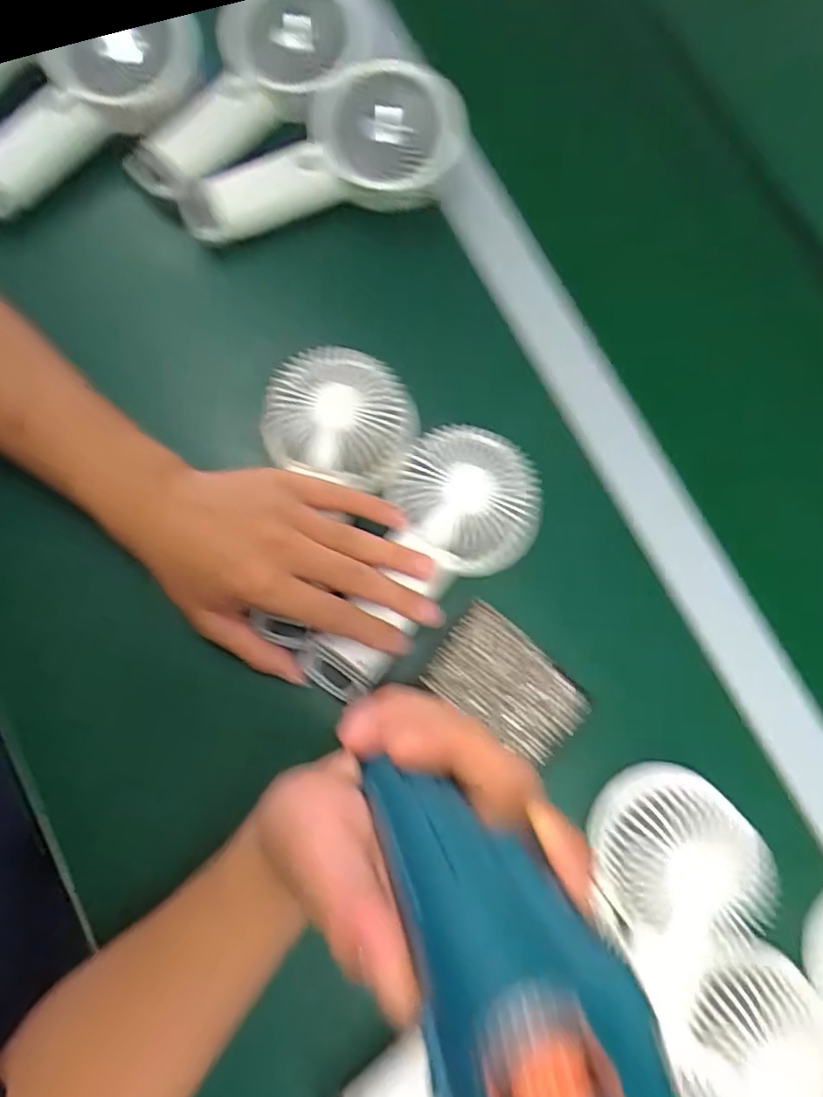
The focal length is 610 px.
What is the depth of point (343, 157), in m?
0.382
